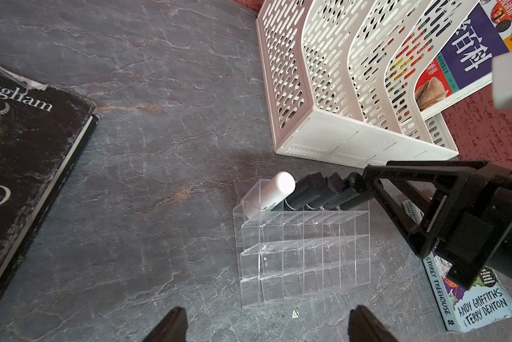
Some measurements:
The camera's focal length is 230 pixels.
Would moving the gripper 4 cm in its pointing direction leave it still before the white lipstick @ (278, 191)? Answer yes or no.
yes
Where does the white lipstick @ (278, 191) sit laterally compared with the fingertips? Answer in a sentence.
For the fingers to line up with the white lipstick @ (278, 191), the hand should shift 0.9 cm right.
